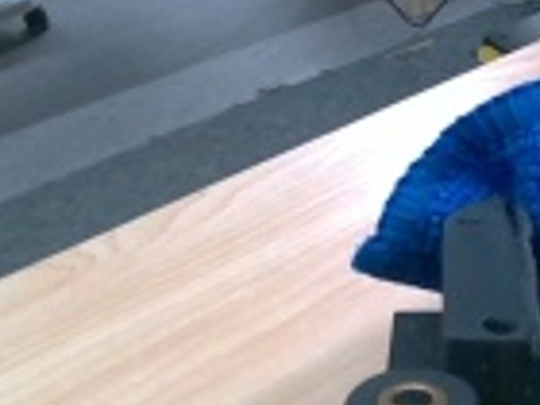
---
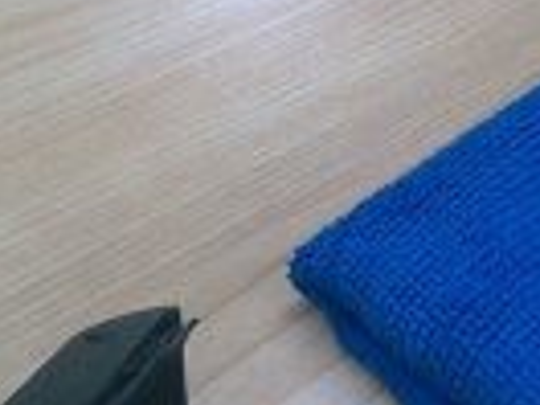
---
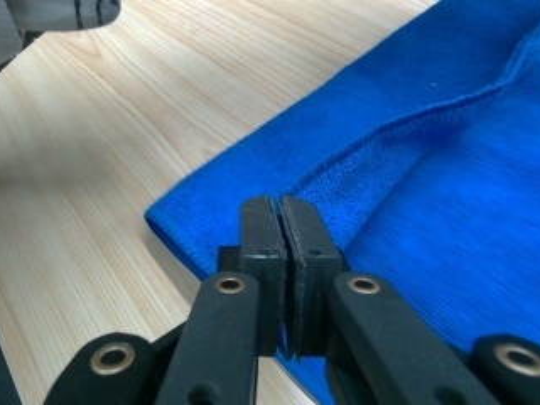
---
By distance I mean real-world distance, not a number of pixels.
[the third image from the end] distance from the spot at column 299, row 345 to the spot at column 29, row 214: 1.2 m
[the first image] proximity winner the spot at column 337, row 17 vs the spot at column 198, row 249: The spot at column 198, row 249
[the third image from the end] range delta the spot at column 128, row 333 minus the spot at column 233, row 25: -1.5 m
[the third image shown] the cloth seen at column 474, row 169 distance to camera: 0.2 m
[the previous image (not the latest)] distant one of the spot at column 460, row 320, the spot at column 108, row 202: The spot at column 108, row 202
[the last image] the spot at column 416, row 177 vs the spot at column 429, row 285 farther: The spot at column 416, row 177
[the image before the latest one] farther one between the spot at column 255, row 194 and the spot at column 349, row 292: The spot at column 255, row 194
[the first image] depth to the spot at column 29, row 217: 1.5 m
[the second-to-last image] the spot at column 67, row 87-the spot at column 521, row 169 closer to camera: The spot at column 521, row 169
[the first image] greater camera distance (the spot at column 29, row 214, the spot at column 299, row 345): The spot at column 29, row 214
